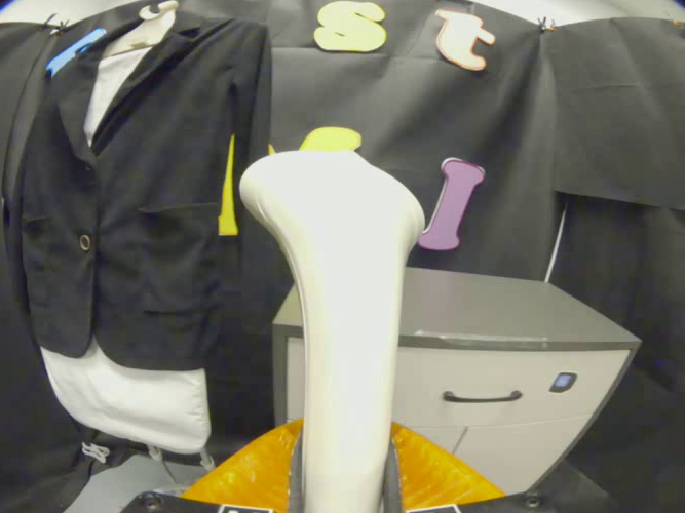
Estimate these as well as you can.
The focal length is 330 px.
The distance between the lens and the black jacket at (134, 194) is 36.5 centimetres.
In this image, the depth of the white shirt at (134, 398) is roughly 38.4 centimetres.
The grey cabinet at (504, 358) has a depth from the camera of 34.3 centimetres.
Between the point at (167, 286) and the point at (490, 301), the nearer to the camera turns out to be the point at (167, 286).
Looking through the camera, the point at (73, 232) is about 36.0 centimetres away.
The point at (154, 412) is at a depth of 38.8 centimetres.
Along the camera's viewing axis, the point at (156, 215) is 36.9 centimetres out.
